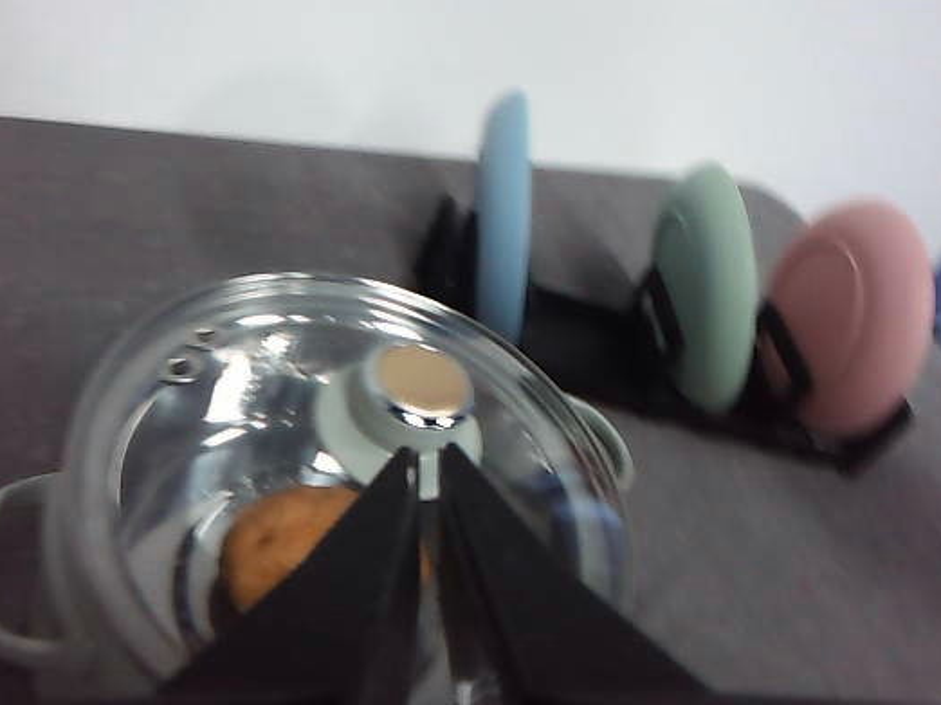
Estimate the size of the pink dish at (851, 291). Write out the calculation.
Real size: about 16.6 cm
Edge pixels: (833, 211), (885, 419)
Size in pixels = sqrt((885 - 833)^2 + (419 - 211)^2) = 214 px
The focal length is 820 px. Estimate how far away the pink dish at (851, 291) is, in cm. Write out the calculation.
Depth = focal length * real size / size in pixels = 820 * 16.6 / 214 = 63.6 cm
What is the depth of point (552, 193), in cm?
93.5
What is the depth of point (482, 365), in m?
0.446
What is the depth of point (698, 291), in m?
0.593
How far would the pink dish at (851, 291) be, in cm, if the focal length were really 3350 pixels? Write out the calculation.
Depth = focal length * real size / size in pixels = 3350 * 16.6 / 214 = 259.9 cm
